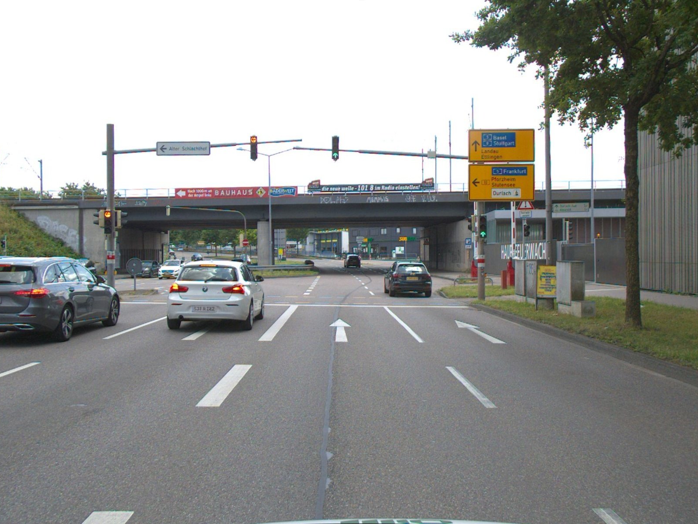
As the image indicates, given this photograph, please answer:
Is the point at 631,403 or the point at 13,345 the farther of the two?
the point at 13,345

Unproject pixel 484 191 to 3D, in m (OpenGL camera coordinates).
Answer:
(5.12, 2.53, -26.66)

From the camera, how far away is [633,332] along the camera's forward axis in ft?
43.4

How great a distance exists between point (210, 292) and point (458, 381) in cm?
686

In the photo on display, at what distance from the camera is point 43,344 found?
40.3 ft

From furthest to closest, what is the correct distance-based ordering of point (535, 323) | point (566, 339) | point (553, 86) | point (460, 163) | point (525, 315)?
1. point (460, 163)
2. point (525, 315)
3. point (535, 323)
4. point (553, 86)
5. point (566, 339)

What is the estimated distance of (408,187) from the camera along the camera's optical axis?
66.1m

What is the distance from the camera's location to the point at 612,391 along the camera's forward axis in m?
8.39

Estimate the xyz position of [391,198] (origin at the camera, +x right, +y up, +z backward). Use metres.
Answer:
(4.01, 5.75, -66.40)

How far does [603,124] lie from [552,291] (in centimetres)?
531

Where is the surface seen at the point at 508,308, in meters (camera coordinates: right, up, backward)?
(4.51, -1.25, -19.92)

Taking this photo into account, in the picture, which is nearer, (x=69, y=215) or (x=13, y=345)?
(x=13, y=345)

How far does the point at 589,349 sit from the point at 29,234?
64569 mm

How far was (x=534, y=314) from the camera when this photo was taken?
61.0ft

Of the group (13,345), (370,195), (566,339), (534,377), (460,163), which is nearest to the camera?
(534,377)

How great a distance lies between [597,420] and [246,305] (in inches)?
354

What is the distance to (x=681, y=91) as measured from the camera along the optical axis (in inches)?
618

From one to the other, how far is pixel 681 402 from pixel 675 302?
51.4 feet

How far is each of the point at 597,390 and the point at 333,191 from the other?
59066mm

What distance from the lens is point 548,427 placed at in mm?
6496

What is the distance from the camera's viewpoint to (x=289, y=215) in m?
69.6

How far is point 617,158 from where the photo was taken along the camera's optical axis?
47.7 ft
